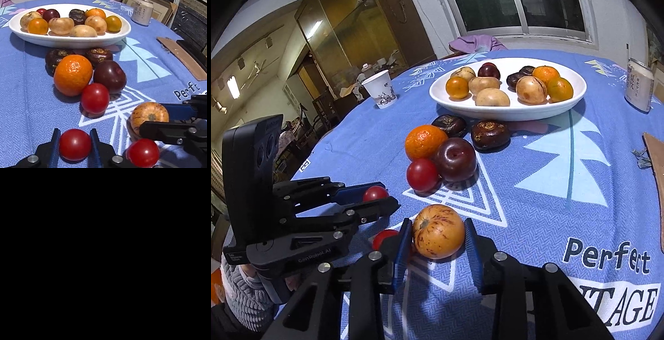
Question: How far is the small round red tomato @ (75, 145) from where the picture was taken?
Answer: 9.7 cm

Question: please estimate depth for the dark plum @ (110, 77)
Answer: 14.7 cm

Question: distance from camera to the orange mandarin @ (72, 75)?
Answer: 13.1 cm

